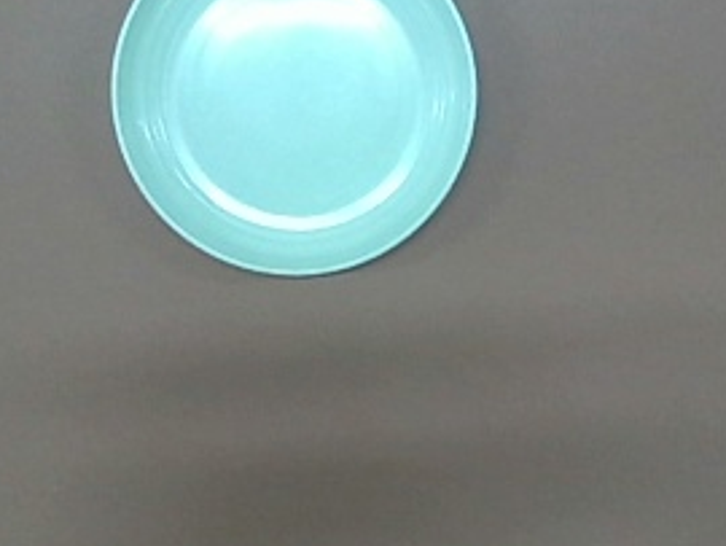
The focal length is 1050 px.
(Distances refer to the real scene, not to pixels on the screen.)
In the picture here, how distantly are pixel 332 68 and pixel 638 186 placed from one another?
188 millimetres

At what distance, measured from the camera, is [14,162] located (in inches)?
23.37

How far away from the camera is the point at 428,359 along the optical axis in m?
0.614

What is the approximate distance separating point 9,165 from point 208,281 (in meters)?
0.131

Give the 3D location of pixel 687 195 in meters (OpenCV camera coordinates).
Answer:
(0.187, -0.045, 0.598)

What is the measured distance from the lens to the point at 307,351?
61.4 centimetres

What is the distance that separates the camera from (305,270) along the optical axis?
582 millimetres

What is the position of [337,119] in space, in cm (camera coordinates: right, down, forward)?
(-1.4, -8.7, 58.5)

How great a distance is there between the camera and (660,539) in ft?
2.081

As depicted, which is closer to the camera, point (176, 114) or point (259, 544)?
point (176, 114)

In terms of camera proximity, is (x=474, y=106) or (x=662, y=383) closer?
(x=474, y=106)

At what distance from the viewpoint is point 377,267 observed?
0.605 meters

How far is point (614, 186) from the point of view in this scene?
597mm

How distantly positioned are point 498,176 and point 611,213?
0.227 ft

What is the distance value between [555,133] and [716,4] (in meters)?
0.115

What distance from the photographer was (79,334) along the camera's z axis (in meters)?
0.612

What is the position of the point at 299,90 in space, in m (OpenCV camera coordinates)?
(-0.035, -0.103, 0.583)

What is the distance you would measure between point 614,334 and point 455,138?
15.2 cm

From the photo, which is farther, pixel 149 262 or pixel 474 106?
pixel 149 262

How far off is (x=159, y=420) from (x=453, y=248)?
20.1 centimetres

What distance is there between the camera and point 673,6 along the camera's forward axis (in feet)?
1.903
